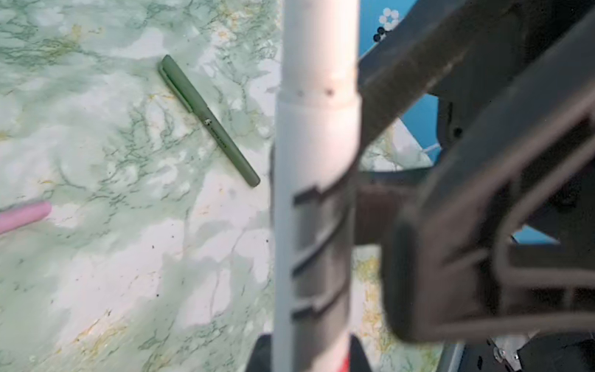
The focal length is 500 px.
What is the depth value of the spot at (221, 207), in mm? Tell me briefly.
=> Depth: 424 mm.
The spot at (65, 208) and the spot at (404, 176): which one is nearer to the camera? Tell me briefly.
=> Should be the spot at (404, 176).
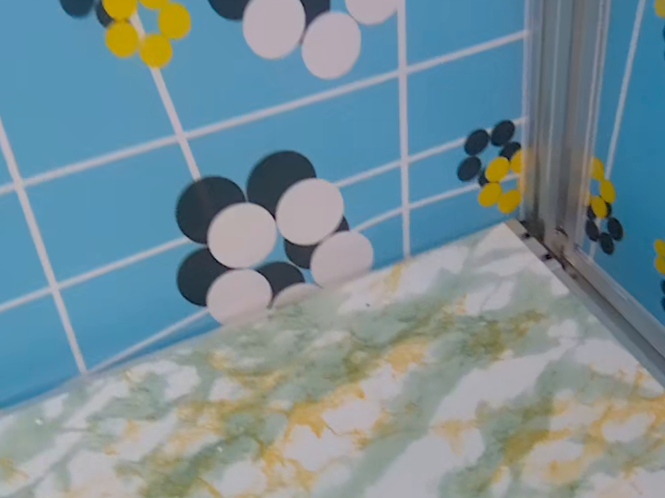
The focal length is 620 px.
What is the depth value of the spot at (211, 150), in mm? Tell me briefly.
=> Depth: 457 mm.
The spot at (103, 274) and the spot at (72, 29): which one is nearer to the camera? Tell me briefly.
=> Should be the spot at (72, 29).
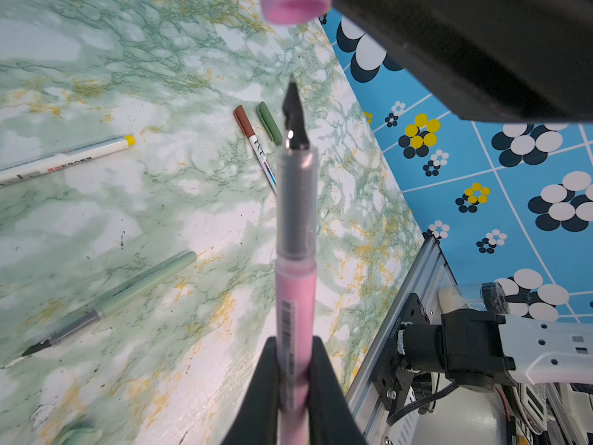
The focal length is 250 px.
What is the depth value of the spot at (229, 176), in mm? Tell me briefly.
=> Depth: 291 mm.
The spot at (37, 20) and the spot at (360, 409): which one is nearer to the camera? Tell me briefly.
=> Should be the spot at (37, 20).
